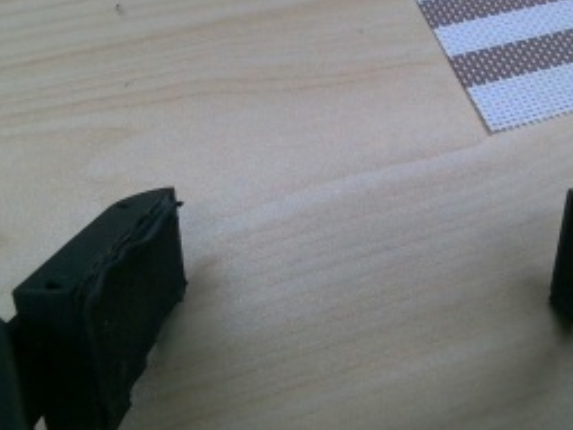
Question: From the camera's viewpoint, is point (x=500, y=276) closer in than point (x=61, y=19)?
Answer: yes

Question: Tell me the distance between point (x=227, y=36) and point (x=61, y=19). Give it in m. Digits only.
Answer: 0.050

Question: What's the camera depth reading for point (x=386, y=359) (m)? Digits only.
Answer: 0.096

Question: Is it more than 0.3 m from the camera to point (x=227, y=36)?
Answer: no

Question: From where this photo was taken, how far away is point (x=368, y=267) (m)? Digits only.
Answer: 0.104

